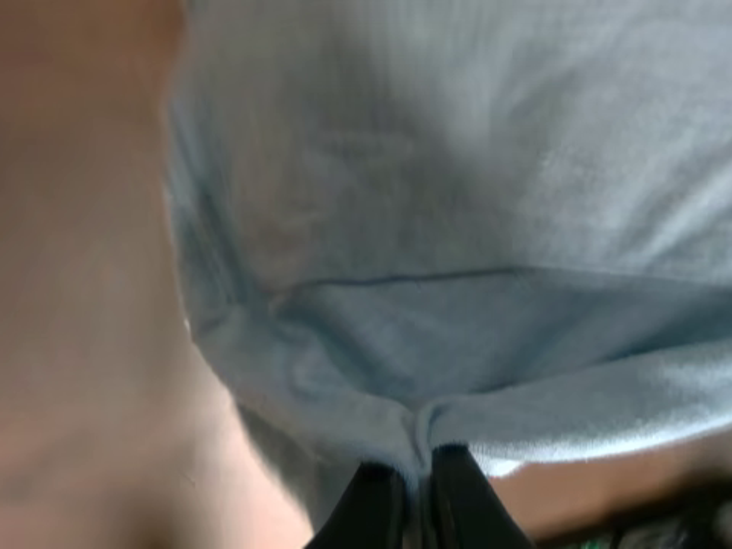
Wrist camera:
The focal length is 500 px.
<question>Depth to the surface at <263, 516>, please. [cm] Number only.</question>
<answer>36.4</answer>
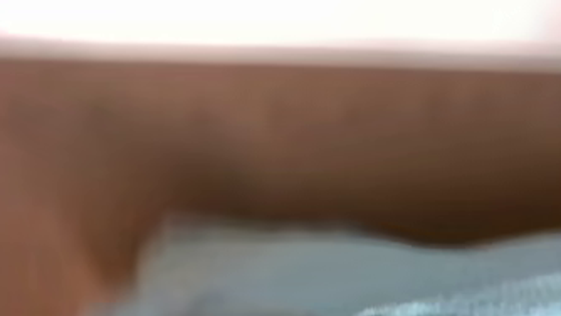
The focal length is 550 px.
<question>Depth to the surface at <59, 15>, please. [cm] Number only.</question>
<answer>62.3</answer>
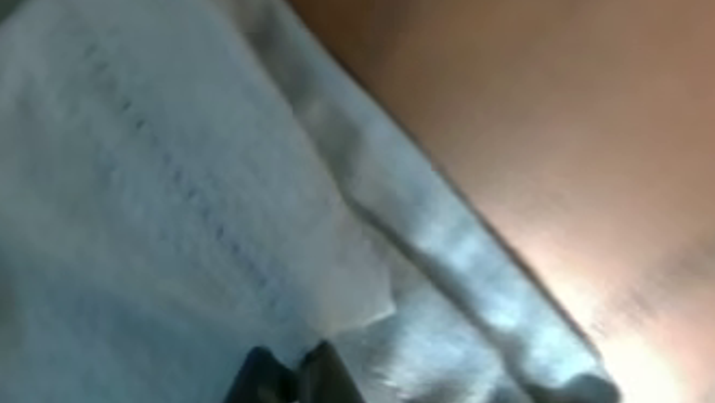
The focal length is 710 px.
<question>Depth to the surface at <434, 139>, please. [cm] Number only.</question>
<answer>10.7</answer>
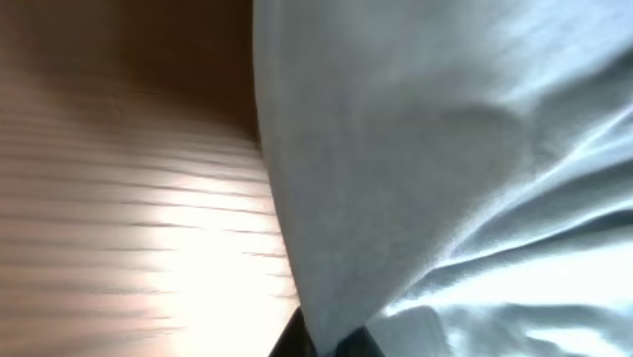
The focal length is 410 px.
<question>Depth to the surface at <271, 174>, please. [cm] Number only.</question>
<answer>12.2</answer>
